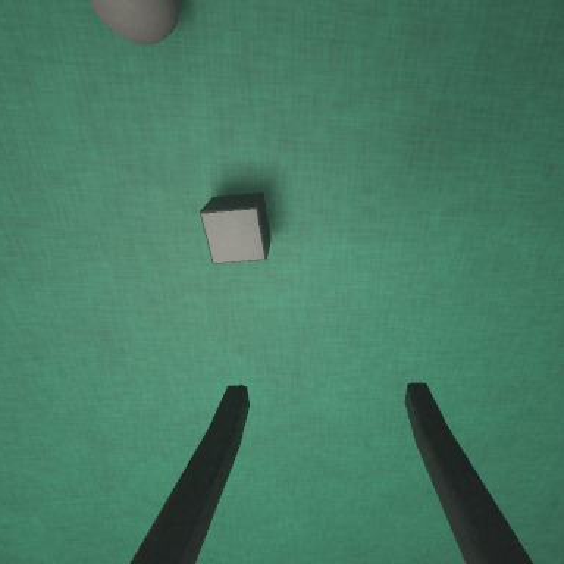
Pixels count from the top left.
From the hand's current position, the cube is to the left.
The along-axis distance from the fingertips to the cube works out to 9.8 cm.
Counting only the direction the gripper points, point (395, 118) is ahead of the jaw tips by 13.6 cm.
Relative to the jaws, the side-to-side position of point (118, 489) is 22.4 cm left.
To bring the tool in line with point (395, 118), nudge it right.
